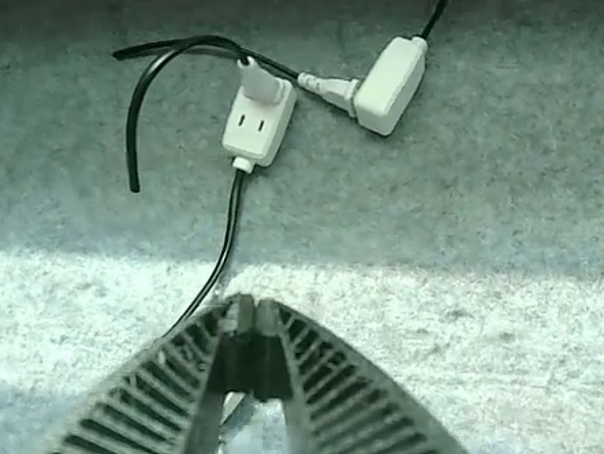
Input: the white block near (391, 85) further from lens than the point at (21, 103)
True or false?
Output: false
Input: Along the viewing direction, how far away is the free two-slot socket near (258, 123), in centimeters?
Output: 34.4 cm
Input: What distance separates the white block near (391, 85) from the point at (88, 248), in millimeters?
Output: 195 mm
